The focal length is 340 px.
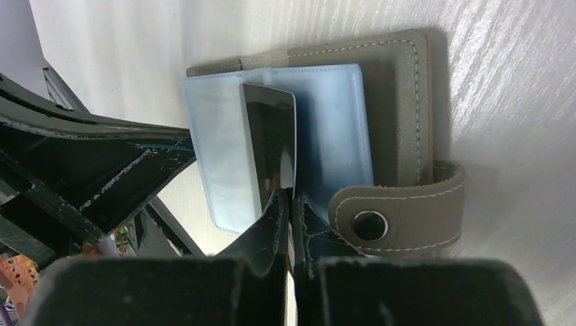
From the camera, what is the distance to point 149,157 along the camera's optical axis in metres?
0.198

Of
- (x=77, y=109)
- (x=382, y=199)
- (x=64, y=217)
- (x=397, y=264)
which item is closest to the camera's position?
(x=397, y=264)

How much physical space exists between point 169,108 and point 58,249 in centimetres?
12.2

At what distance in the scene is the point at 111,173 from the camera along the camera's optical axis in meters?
0.190

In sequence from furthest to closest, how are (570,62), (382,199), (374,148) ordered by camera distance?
(374,148), (382,199), (570,62)

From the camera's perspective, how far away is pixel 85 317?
0.031 metres

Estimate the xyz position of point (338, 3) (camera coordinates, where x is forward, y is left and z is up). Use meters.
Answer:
(0.121, -0.018, 0.057)

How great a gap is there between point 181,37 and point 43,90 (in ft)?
1.857

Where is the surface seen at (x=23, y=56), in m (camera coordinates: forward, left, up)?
(0.583, 0.451, 0.181)

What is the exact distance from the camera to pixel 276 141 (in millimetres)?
152

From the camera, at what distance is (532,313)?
3.1cm

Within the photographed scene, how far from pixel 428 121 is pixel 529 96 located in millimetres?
28

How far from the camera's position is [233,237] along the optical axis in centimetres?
24.3

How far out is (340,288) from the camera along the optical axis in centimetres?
3.2

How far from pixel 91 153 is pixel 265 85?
0.336 ft

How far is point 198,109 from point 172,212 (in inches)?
6.41

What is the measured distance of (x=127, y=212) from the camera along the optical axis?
19.9cm

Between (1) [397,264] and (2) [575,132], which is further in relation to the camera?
(2) [575,132]

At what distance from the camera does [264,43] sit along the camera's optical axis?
0.514 feet

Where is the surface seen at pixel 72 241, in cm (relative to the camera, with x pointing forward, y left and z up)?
(18.2, 11.3, -4.1)

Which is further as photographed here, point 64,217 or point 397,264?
point 64,217

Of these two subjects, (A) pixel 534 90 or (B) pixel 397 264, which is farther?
(A) pixel 534 90

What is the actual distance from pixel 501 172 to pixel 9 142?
0.199 metres
